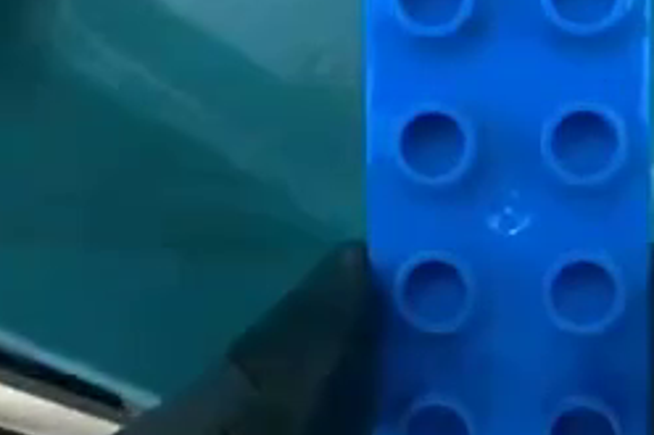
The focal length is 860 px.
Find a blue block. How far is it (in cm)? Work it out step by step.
Position in the image: (505, 9)
Opposite edges: (367, 203), (647, 203)
Apparent size = 647 - 367 = 280 px
True size ≈ 3.0 cm
Depth = focal length · true size / apparent size = 860 · 3.0 / 280 = 9.2 cm
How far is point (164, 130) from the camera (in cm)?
22.4
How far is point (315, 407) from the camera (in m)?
0.066
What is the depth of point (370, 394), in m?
0.089
